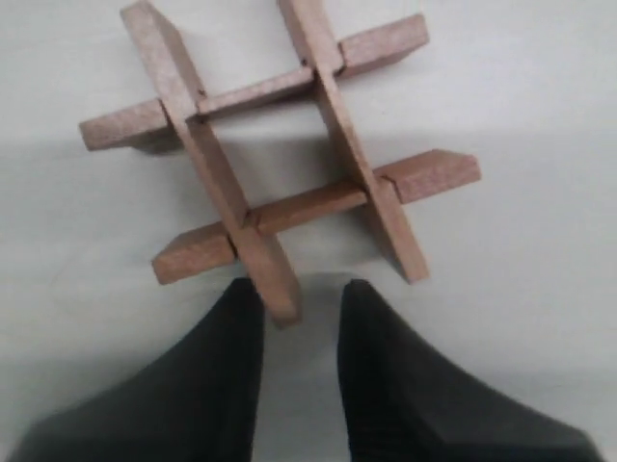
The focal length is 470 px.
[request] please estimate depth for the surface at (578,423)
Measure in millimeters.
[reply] It's roughly 135 mm from the lens.
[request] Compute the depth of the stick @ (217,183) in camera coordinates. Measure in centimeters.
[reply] It's 10.0 cm away.
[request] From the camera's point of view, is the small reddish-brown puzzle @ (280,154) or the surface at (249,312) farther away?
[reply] I think the small reddish-brown puzzle @ (280,154).
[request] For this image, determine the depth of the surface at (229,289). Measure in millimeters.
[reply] Around 108 mm.
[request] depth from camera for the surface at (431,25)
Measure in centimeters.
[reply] Approximately 11.9 cm.
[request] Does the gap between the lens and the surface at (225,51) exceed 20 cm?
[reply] No
